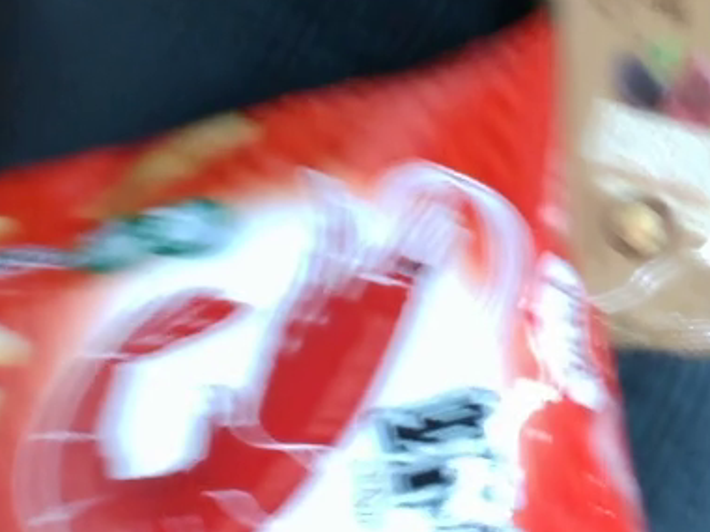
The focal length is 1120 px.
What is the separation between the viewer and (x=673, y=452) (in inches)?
12.22

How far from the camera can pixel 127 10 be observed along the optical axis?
11.51 inches

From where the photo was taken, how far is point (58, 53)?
11.41 inches

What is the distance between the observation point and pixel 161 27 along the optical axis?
293mm

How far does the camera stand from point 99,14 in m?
0.291

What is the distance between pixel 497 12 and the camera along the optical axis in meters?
0.304

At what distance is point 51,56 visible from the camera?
290 millimetres
